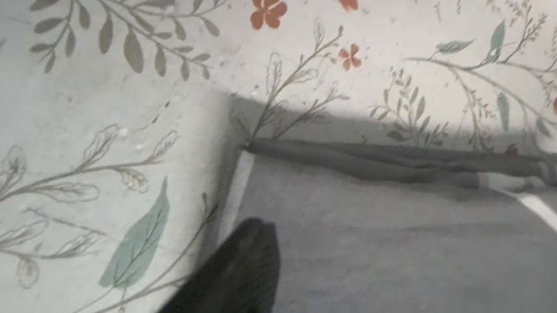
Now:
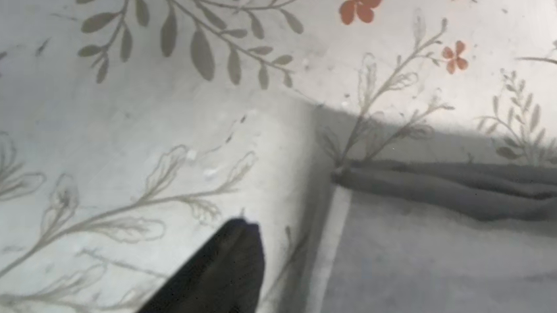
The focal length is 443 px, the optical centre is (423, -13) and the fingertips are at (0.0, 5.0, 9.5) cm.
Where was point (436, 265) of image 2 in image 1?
[326, 216]
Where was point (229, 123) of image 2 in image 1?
[155, 107]
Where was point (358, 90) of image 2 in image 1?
[266, 82]
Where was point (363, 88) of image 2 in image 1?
[271, 81]
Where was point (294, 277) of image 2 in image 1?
[209, 233]
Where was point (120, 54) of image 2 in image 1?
[65, 50]
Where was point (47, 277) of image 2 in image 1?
out of view
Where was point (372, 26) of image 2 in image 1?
[278, 30]
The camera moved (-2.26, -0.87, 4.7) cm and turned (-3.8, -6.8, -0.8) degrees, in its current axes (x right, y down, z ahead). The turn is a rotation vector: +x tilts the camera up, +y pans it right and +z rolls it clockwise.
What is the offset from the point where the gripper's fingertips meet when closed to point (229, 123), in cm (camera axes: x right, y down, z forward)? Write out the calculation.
Same point in image 1: (155, 107)
Lens distortion: small
Without the rotation = (155, 107) rotated by (3.8, 6.8, 0.8) degrees = (224, 67)
Parallax in y = 67 - 123 = -56 px
Pixels from centre = 67 - (-13) = 80 px
Depth = (focal length * move down - pixels from centre * move ahead) / parallax = (443 * (-0.87) - 80 * 4.7) / (-56) = (-385.41 - 376) / (-56) = -761.41 / (-56) = 13.6 cm
Right of the camera ~ -6.0 cm
Down from the camera ~ 3.9 cm
Offset = (right, down, depth) - fingertips = (-6.0, 3.9, 13.6) - (0.0, 5.0, 9.5) = (-6.0, -1.1, 4.1) cm
Between the fingers? no
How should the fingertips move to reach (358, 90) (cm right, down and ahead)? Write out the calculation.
Same point in image 1: (266, 82)
Lens distortion: small
Without the rotation = (266, 82) rotated by (3.8, 6.8, 0.8) degrees = (323, 47)
Parallax in y = 47 - 90 = -43 px
Pixels from centre = 47 - (-13) = 60 px
Depth = (focal length * move down - pixels from centre * move ahead) / parallax = (443 * (-0.87) - 60 * 4.7) / (-43) = (-385.41 - 282) / (-43) = -667.41 / (-43) = 15.5 cm
Right of the camera ~ -2.3 cm
Down from the camera ~ 3.4 cm
Offset = (right, down, depth) - fingertips = (-2.3, 3.4, 15.5) - (0.0, 5.0, 9.5) = (-2.3, -1.6, 6.0) cm
Between the fingers? no
